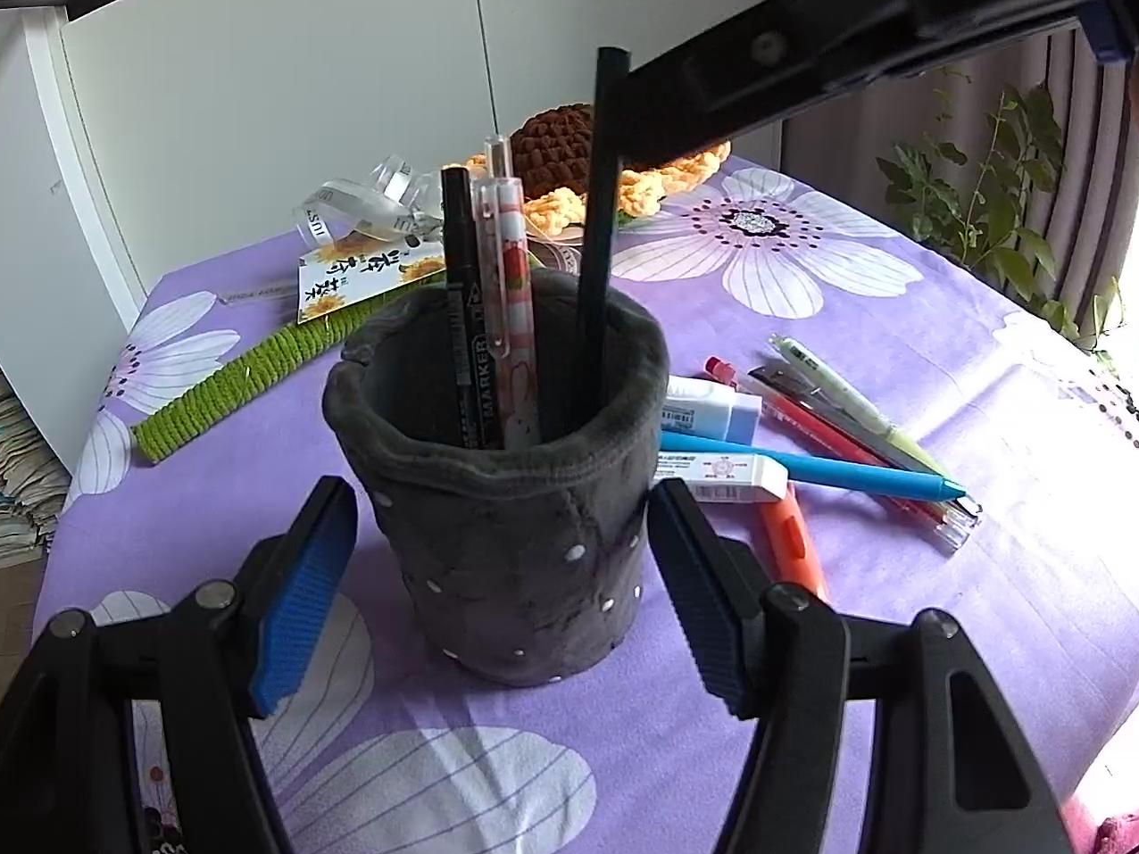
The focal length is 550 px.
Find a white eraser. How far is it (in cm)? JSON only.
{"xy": [709, 408], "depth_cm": 20.0}
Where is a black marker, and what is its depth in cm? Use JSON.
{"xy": [465, 301], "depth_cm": 12.6}
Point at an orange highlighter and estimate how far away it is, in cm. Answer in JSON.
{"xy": [794, 540], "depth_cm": 15.5}
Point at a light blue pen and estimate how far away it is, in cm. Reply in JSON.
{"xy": [817, 474], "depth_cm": 17.5}
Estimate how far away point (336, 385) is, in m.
0.110
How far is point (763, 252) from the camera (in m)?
0.341
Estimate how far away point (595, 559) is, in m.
0.104
